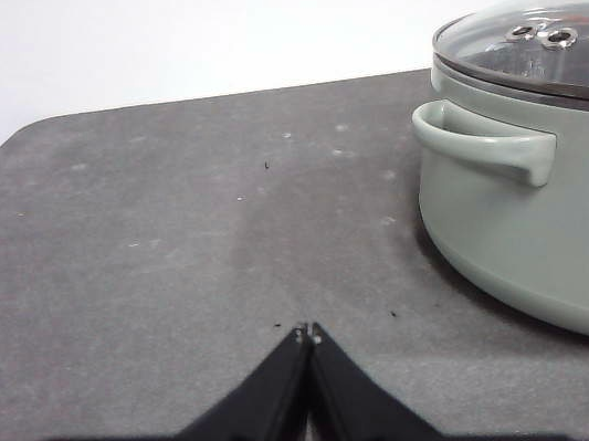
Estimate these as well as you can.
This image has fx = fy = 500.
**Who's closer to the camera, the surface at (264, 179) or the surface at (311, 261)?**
The surface at (311, 261).

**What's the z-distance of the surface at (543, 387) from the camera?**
About 9.8 inches.

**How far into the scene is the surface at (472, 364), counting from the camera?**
About 10.5 inches.

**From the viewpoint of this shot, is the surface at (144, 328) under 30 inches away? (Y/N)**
Y.

